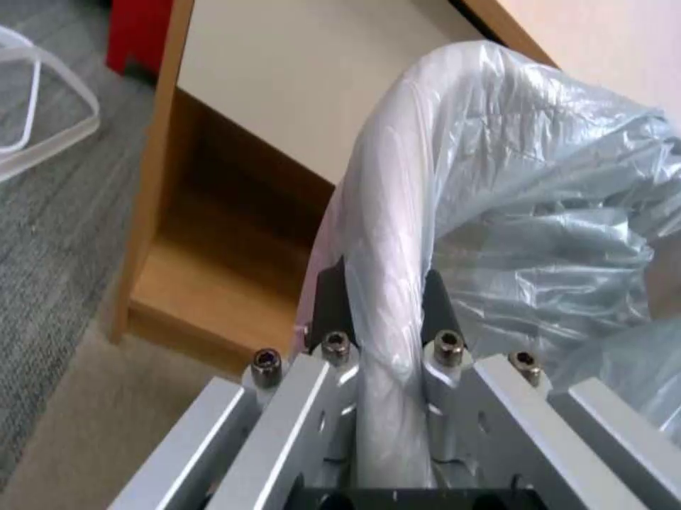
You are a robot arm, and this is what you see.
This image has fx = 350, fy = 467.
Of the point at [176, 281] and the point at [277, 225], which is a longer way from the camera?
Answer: The point at [277, 225]
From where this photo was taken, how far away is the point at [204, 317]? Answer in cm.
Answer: 43 cm
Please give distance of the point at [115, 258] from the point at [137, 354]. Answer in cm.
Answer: 13 cm
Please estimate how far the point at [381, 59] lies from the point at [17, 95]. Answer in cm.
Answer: 64 cm
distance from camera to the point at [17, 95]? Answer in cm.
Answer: 56 cm
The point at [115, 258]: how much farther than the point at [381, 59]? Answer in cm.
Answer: 22 cm
